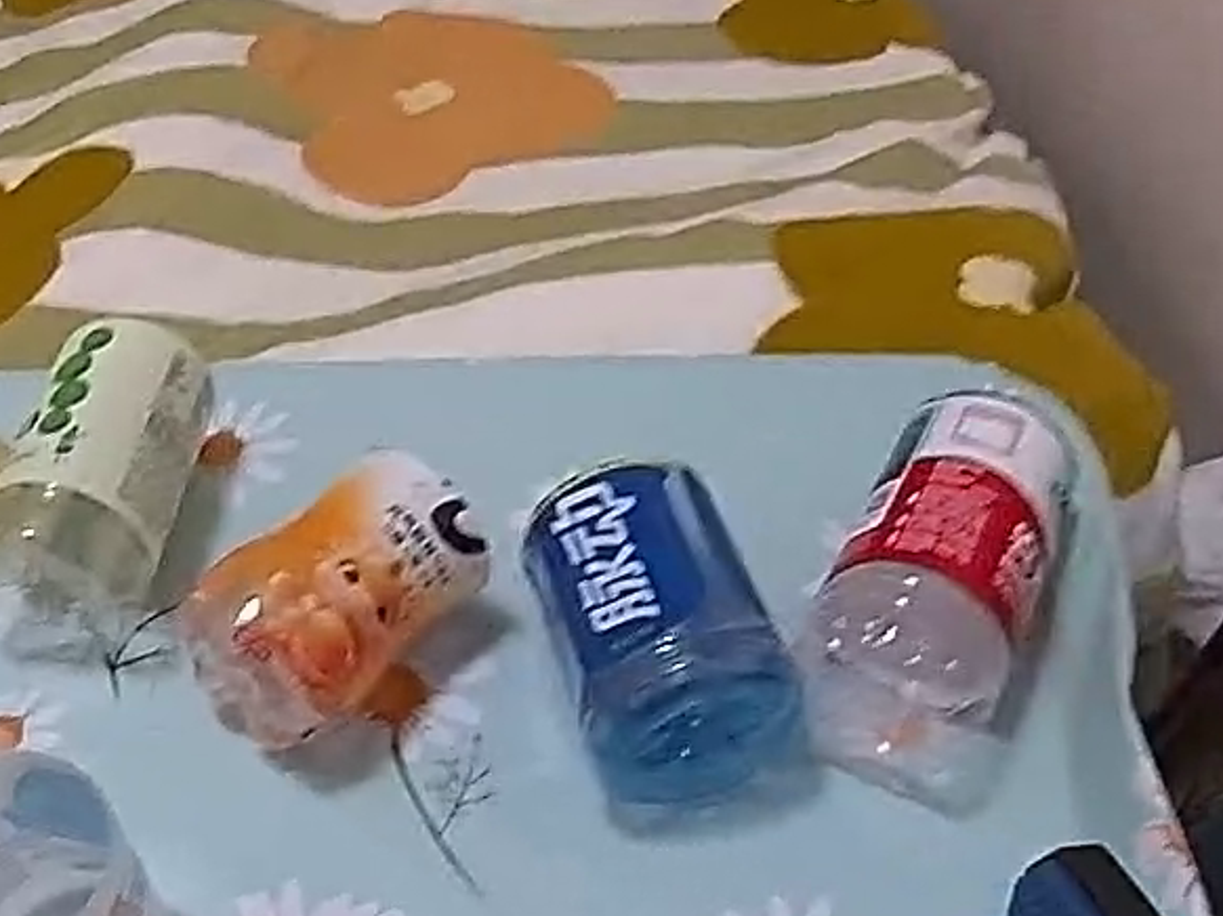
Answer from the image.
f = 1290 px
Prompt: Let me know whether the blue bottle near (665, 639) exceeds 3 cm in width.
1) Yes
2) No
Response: 1) Yes

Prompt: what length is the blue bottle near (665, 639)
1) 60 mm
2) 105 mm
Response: 2) 105 mm

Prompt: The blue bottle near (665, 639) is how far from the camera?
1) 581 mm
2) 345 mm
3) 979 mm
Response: 2) 345 mm

